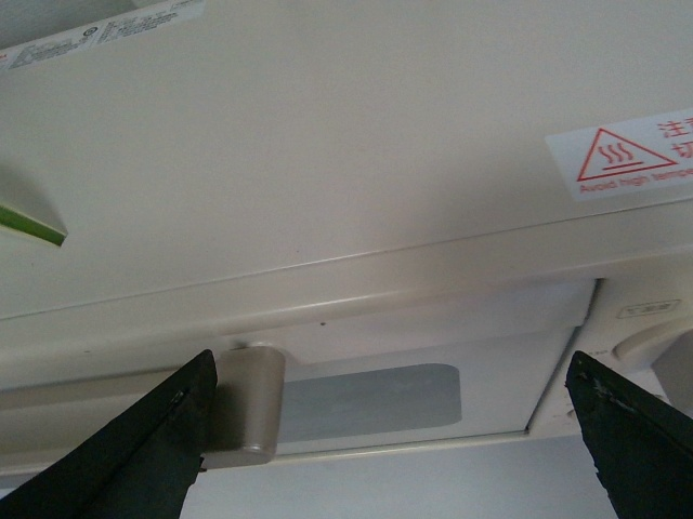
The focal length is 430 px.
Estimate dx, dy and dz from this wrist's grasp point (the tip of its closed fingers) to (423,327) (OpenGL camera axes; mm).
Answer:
(11, 7, -6)

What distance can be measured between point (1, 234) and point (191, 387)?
10.2 cm

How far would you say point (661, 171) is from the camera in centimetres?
9.6

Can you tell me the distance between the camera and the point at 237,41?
0.581 ft

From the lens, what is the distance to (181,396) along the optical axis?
8.2 cm

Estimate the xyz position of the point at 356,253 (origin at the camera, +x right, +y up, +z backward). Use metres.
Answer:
(0.002, 0.003, -0.102)

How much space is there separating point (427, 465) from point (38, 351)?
0.722 ft

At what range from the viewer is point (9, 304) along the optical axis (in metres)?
0.12

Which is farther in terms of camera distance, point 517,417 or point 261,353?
point 517,417

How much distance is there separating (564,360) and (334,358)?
0.236 ft

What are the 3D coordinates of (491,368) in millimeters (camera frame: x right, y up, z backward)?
(46, -33, -137)

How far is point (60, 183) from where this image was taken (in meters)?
0.15

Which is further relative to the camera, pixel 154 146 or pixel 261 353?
pixel 154 146

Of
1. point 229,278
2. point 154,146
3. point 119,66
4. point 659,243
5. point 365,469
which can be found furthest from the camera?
point 365,469

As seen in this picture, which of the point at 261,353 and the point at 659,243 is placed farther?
the point at 261,353

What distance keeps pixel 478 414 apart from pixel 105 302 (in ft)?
0.49

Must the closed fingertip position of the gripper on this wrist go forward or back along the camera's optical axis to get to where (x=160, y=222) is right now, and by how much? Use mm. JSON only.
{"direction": "forward", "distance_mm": 23}

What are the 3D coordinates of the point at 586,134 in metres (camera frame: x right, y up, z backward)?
(0.059, 0.032, -0.106)

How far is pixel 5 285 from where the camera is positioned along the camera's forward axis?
0.12 m

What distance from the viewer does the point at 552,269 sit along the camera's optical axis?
0.297ft

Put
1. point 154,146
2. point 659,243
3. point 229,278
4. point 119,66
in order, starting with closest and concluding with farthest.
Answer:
point 659,243, point 229,278, point 154,146, point 119,66

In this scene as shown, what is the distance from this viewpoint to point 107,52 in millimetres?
201

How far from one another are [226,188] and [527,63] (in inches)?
3.78

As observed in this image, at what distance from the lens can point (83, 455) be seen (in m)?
0.07

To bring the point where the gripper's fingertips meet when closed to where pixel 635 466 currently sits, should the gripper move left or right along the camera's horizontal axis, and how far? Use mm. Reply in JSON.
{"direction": "right", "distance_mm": 46}

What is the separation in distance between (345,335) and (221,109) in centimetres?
9.3

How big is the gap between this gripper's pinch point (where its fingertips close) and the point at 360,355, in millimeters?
18
